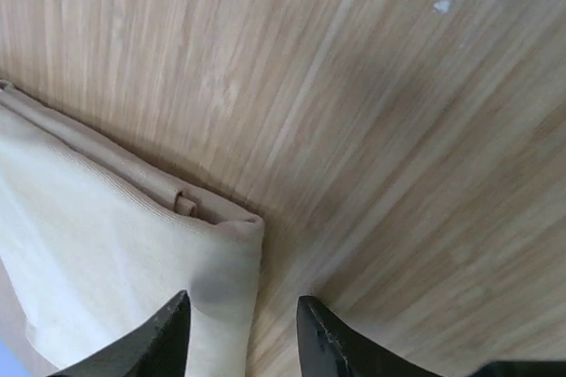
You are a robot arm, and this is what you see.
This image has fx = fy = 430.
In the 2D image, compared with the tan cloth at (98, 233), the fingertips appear lower.
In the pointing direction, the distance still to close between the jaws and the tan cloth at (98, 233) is 41mm.
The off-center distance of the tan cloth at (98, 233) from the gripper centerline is 64mm left.
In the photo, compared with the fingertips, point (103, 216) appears higher.
